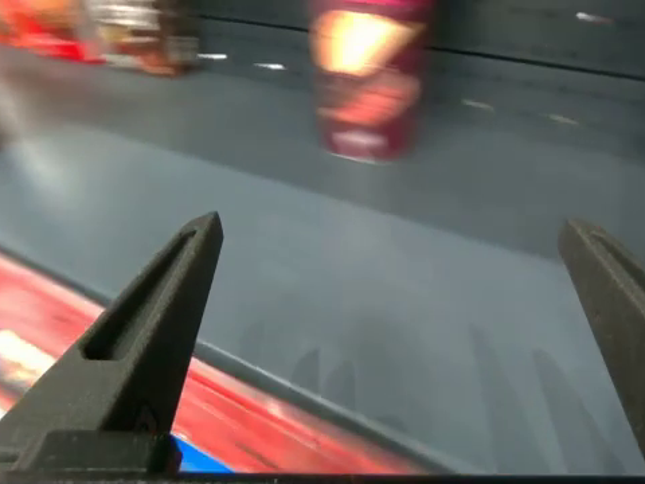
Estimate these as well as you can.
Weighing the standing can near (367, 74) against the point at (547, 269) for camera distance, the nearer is the point at (547, 269).
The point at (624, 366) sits 8.7 cm from the camera.
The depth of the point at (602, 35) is 32.3 cm.
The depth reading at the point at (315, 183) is 34.2 cm.
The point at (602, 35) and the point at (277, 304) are 32.2 cm apart.
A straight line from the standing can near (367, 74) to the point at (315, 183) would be 8.9 cm long.
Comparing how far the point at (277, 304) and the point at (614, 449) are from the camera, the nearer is the point at (614, 449).
